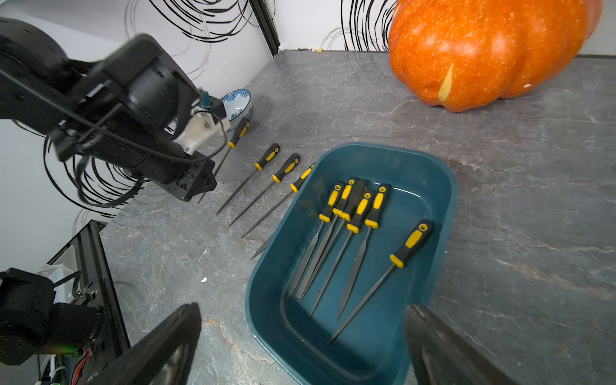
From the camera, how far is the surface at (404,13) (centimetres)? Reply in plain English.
Looking through the camera, the surface at (404,13) is about 29cm away.
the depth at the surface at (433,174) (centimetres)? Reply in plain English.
The surface at (433,174) sits 24cm from the camera.
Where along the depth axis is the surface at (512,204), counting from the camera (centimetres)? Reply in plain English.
From the viewpoint of this photo, the surface at (512,204) is 25cm away.
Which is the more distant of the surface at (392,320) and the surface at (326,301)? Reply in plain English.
Between the surface at (326,301) and the surface at (392,320), the one that lies farther from the camera is the surface at (326,301).
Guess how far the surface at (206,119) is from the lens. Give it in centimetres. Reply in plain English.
The surface at (206,119) is at a depth of 32cm.
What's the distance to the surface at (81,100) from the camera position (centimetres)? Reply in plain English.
Looking through the camera, the surface at (81,100) is about 19cm away.
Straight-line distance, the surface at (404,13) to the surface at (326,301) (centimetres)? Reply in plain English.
The distance from the surface at (404,13) to the surface at (326,301) is 37cm.
